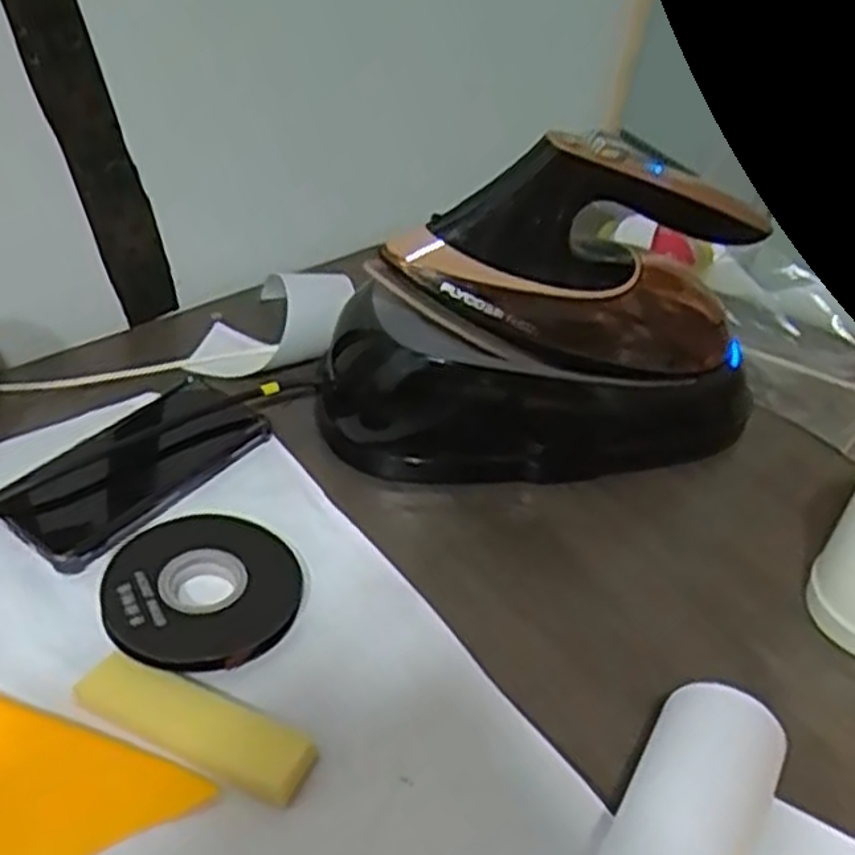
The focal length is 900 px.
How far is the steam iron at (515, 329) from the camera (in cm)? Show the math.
Edges: (318, 393), (751, 393)
Real span across the view ≈ 27.9 cm
Span in pixels = 751 - 318 = 433 px
Depth = focal length × real span / span in pixels = 900 × 27.9 / 433 = 58.0 cm
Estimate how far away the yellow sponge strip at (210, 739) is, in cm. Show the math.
Edges: (87, 672), (308, 776)
Real span across the view ≈ 11.9 cm
Span in pixels = √((308 - 87)² + (776 - 672)²) = 244 px
Depth = focal length × real span / span in pixels = 900 × 11.9 / 244 = 43.9 cm
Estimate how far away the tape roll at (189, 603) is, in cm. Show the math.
Edges: (99, 593), (304, 593)
Real span across the view ≈ 11.4 cm
Span in pixels = 304 - 99 = 205 px
Depth = focal length × real span / span in pixels = 900 × 11.4 / 205 = 50.0 cm
